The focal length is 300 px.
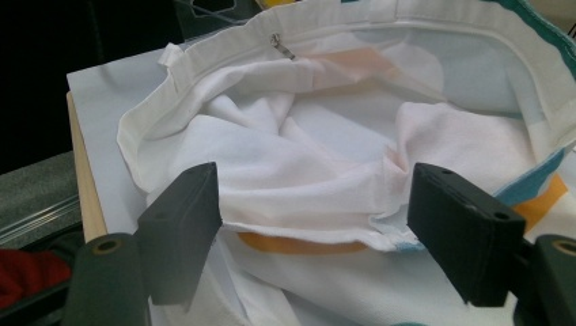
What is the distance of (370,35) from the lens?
25.5 cm

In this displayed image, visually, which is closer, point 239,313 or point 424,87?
point 239,313

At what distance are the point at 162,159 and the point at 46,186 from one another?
4.562 ft

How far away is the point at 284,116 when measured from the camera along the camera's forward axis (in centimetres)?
28.8

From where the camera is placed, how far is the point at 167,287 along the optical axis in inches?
2.83

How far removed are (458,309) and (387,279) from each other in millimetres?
36

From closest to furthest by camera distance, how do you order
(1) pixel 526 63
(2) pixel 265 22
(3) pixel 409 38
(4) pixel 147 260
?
(4) pixel 147 260, (1) pixel 526 63, (3) pixel 409 38, (2) pixel 265 22

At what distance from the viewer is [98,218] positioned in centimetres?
24.0

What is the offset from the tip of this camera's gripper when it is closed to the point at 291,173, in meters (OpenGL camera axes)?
(-0.006, 0.000, -0.081)

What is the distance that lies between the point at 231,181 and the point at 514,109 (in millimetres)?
215

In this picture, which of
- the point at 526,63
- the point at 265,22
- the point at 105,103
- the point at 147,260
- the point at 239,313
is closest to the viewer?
the point at 147,260

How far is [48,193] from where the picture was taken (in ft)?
4.049

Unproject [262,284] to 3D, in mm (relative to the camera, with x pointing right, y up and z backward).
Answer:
(-14, -71, -172)

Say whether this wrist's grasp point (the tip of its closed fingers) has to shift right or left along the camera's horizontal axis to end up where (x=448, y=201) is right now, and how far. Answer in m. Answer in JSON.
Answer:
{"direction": "right", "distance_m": 0.033}

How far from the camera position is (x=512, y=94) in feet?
0.721

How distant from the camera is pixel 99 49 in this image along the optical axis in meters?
1.038

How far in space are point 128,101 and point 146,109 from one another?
172 mm

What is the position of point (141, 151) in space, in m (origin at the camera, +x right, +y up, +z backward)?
(-0.120, 0.009, -0.243)

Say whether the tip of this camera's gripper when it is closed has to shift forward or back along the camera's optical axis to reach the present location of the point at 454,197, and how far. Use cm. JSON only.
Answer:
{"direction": "back", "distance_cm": 3.8}

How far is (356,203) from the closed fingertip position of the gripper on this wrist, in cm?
6.4

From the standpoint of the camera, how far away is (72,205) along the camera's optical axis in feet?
3.853

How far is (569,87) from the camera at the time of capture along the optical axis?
0.164 m

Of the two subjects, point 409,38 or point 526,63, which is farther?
point 409,38

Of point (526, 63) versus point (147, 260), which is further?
point (526, 63)

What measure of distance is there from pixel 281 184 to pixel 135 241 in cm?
12.9

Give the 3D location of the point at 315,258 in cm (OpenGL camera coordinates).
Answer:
(1.6, -5.5, -16.8)

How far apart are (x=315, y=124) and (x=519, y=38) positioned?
163 mm
